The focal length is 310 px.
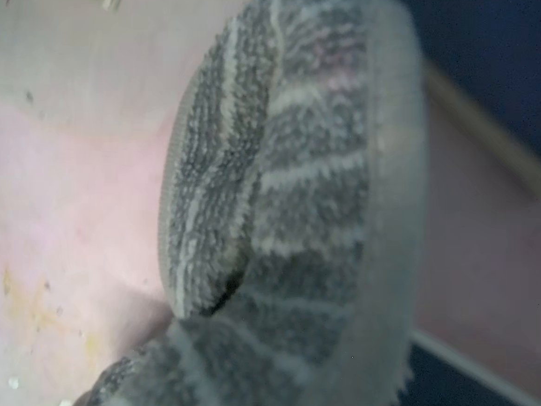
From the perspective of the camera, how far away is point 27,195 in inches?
4.20

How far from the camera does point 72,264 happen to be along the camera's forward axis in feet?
0.362

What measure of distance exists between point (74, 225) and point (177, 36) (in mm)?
74

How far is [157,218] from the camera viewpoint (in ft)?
0.338

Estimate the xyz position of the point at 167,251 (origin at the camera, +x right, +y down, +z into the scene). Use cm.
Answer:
(-3.2, 1.4, 9.4)

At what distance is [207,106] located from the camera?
0.090 meters

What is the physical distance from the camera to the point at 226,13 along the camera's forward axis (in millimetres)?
88

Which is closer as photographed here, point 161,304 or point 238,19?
point 238,19

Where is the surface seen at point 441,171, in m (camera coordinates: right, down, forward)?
(0.043, -0.008, 0.092)

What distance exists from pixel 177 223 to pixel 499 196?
8.5 cm

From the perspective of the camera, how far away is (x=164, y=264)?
9.4 cm

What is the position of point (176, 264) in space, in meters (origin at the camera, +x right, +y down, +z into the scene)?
(-0.028, 0.017, 0.090)

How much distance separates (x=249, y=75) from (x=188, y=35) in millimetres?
25

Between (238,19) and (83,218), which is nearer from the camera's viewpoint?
(238,19)

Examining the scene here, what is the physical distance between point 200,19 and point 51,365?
0.140 meters

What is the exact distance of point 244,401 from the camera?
0.205 ft

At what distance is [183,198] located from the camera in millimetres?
93

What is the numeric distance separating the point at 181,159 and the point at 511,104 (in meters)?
0.084

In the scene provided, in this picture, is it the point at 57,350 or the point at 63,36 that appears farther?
the point at 57,350

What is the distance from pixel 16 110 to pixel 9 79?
0.036 ft

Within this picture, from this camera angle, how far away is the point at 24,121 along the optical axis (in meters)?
0.101
